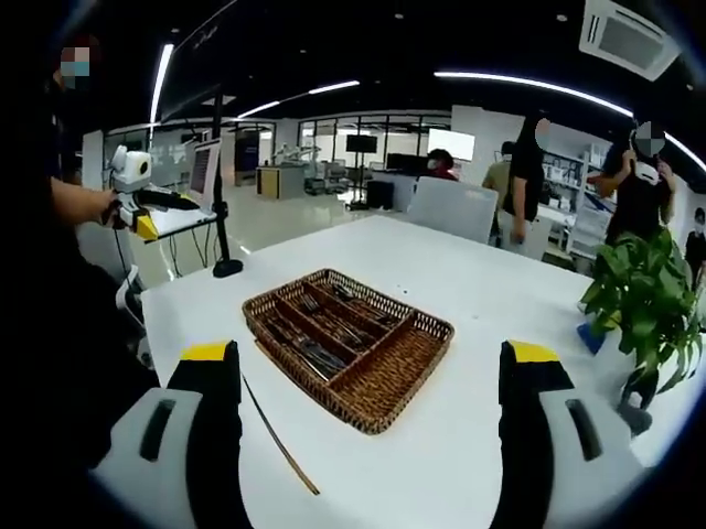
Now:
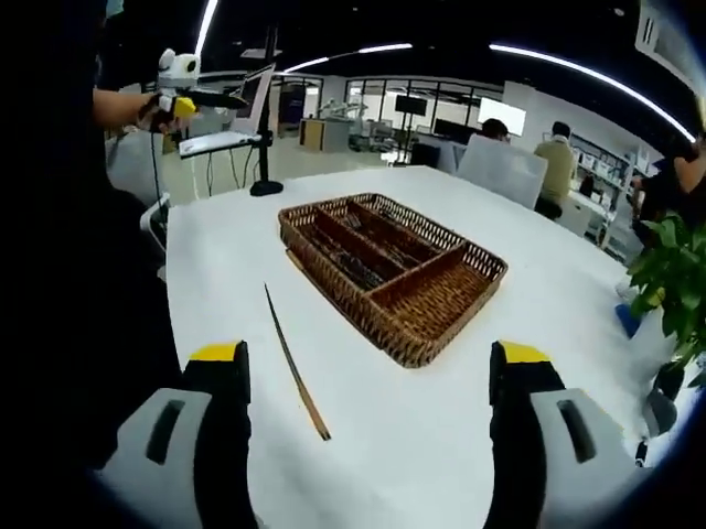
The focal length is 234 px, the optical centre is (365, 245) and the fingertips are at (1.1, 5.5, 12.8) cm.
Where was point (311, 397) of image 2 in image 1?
[297, 464]
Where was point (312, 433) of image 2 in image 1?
[304, 490]
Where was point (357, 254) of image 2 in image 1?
[316, 338]
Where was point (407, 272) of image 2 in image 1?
[359, 357]
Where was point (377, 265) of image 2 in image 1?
[334, 348]
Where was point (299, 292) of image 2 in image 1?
[271, 378]
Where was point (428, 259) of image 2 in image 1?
[378, 339]
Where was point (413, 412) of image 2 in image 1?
[379, 468]
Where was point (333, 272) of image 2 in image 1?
[297, 366]
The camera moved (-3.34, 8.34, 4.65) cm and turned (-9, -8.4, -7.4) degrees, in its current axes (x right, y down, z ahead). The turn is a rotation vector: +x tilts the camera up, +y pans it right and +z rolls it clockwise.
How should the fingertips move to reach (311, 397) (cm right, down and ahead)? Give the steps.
Same point in image 1: (297, 464)
Lens distortion: too large to triangulate
Depth ≈ 18.7 cm
Right of the camera ≈ -5.2 cm
Down from the camera ≈ 14.9 cm
From the fingertips = (right, down, depth) − fingertips = (-5.2, 14.9, 18.7) − (1.1, 5.5, 12.8) = (-6.3, 9.4, 5.9) cm
Is that point where the fingertips would close? no
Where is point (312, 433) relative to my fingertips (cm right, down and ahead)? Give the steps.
Same point in image 1: (304, 490)
Lens distortion: too large to triangulate
Depth ≈ 15.5 cm
Right of the camera ≈ -4.8 cm
Down from the camera ≈ 17.1 cm
From the fingertips = (right, down, depth) − fingertips = (-4.8, 17.1, 15.5) − (1.1, 5.5, 12.8) = (-5.9, 11.6, 2.7) cm
Is that point where the fingertips would close? no
